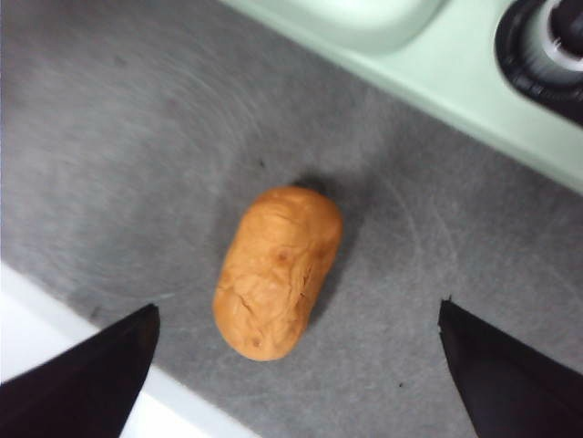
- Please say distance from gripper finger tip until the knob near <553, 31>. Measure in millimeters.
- 130 mm
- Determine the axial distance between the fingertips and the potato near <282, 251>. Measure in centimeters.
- 7.0 cm
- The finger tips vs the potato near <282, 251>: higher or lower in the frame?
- lower
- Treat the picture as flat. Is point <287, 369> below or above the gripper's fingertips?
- below
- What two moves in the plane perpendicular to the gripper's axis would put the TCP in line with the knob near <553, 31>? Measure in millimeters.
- 87 mm to the right, then 81 mm up
